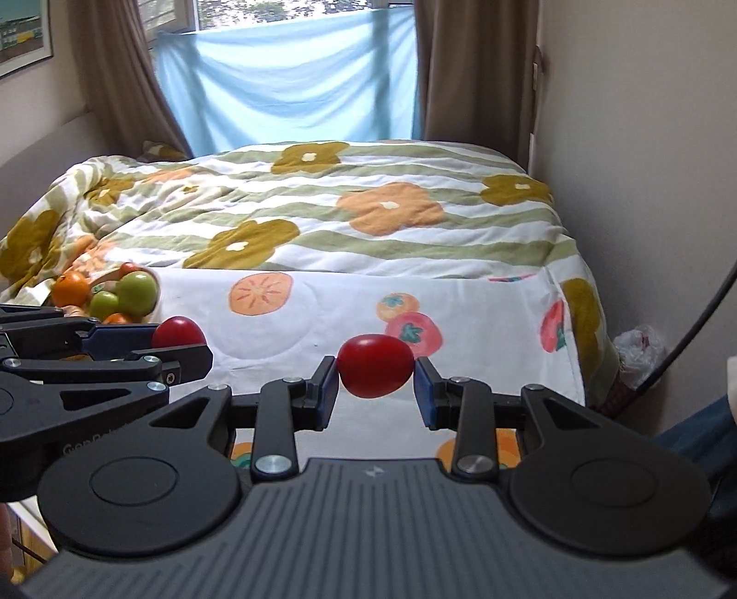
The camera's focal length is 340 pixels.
(1) The flower-striped quilt at (368, 216) closer than the plastic bag at (640, 346)? Return a boolean.
Solution: false
(2) The spot at pixel (435, 300) is how far from the camera, in millimetres?
Solution: 383mm
(3) The spot at pixel (203, 147) is how far from the camera, in millimetres?
Solution: 1531mm
(4) Can you tell me whether the spot at pixel (611, 214) or the blue curtain at (295, 78) is closer to the camera?
Solution: the spot at pixel (611, 214)
(5) Camera-to-spot at pixel (545, 233) range, in millimetres?
Solution: 727mm
